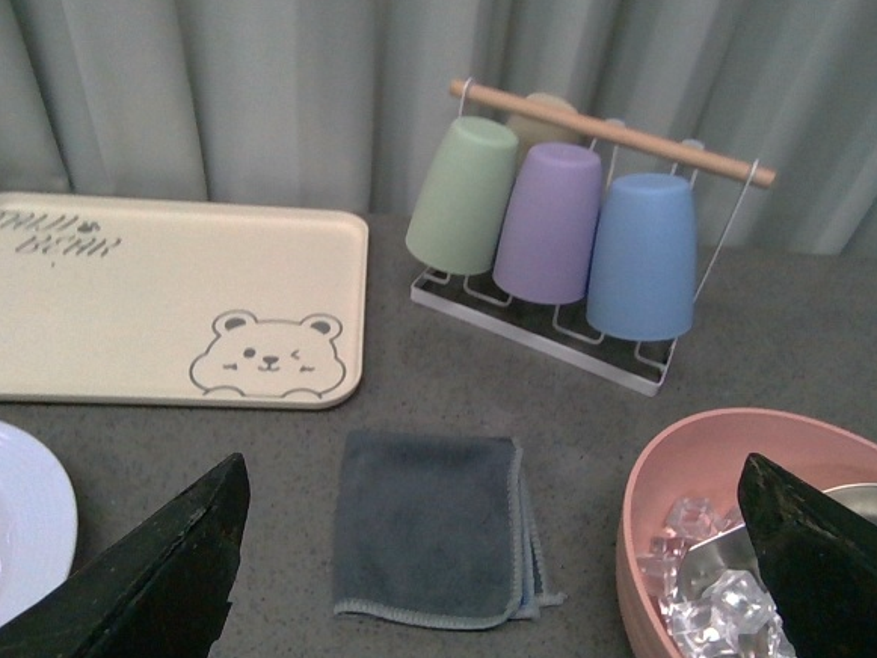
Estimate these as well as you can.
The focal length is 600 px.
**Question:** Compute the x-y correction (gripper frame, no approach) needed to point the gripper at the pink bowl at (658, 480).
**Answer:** Right: 11.9 cm, down: 17.1 cm

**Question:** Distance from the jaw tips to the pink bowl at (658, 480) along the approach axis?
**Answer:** 17.6 cm

